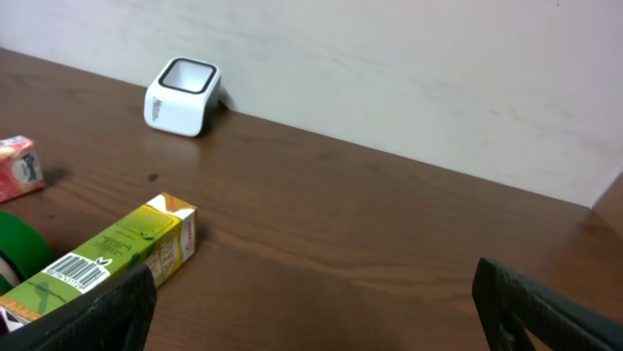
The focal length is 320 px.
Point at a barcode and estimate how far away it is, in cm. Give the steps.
Location: (83, 272)
Edges: (46, 267), (105, 277)
Size in the image = √((105 - 46)² + (277 - 267)²) = 60 px
Real size ≈ 3.7 cm
Distance from the camera = focal length · real size / size in the image = 320 · 3.7 / 60 = 19.7 cm
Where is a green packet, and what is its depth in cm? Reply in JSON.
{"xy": [150, 238], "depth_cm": 23.4}
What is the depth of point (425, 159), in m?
0.631
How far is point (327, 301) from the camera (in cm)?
29.2
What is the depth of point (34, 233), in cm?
21.4
